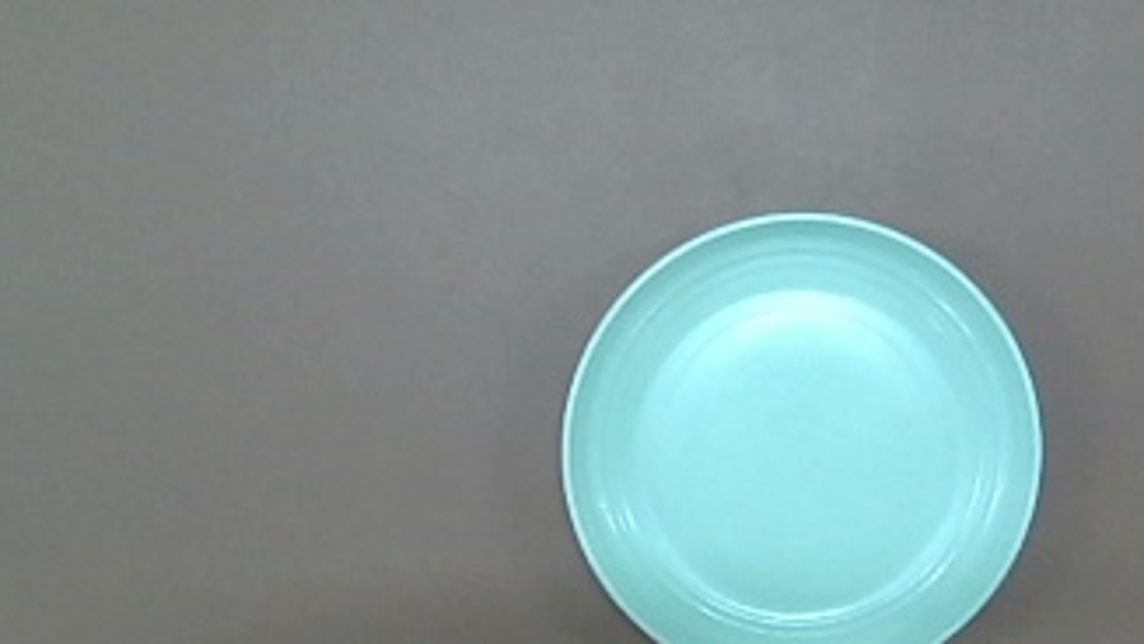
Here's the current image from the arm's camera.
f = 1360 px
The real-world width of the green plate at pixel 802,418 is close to 7.7 inches.
